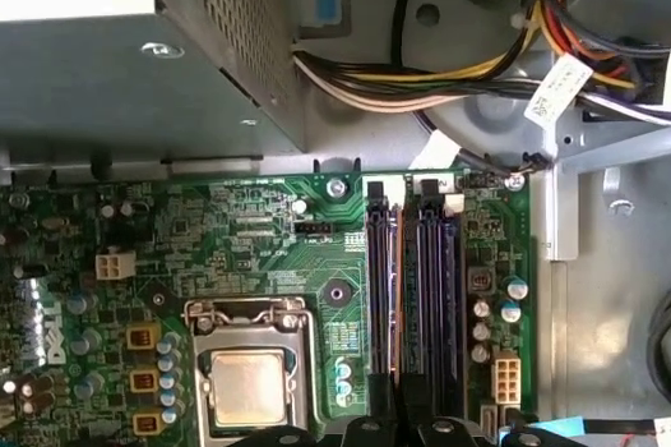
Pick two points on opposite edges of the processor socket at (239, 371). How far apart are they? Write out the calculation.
Physical size ~ 4.8 cm
Opposite edges: (196, 376), (310, 364)
Apparent size = sqrt((310 - 196)**2 + (376 - 364)**2) = 115 px
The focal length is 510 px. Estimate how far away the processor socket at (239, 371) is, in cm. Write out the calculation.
Depth = focal length * physical size / apparent size = 510 * 4.8 / 115 = 21.3 cm
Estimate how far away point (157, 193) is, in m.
0.21
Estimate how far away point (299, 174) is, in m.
0.21
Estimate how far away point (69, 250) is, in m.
0.21
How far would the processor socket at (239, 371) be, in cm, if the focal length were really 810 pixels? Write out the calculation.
Depth = focal length * physical size / apparent size = 810 * 4.8 / 115 = 33.8 cm
